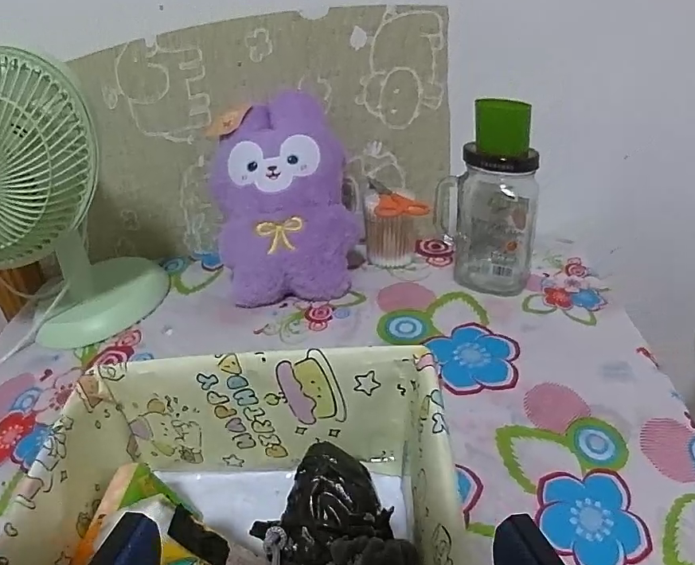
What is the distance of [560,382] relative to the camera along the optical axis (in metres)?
0.356

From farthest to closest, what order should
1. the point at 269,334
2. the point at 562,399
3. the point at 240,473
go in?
the point at 269,334, the point at 562,399, the point at 240,473

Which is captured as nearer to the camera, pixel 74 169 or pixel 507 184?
pixel 74 169

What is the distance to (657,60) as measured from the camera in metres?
0.467

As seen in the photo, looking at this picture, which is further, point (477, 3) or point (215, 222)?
point (215, 222)

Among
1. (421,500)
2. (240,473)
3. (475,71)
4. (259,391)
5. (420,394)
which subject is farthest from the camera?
(475,71)

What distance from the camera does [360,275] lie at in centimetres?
51.9

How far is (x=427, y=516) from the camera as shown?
0.178 metres

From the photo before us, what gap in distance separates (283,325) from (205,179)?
22.9 centimetres

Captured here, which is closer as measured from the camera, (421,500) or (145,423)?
(421,500)

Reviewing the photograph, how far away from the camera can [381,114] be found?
0.526m

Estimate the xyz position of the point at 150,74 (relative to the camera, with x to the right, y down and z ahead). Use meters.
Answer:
(-0.216, -0.249, 0.495)

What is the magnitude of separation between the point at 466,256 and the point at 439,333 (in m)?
0.091

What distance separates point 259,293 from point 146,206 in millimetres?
225

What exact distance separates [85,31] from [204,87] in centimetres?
16.8

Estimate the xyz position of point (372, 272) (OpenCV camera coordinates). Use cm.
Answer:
(2.7, -1.1, 52.1)

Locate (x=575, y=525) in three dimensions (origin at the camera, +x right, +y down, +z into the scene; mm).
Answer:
(139, 137, 243)

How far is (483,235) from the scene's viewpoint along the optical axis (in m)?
0.443

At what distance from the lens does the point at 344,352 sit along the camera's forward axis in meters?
0.248

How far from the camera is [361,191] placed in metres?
0.564

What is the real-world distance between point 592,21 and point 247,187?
43.1 cm

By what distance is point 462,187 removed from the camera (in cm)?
44.9

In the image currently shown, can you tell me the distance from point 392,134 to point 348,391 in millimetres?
366
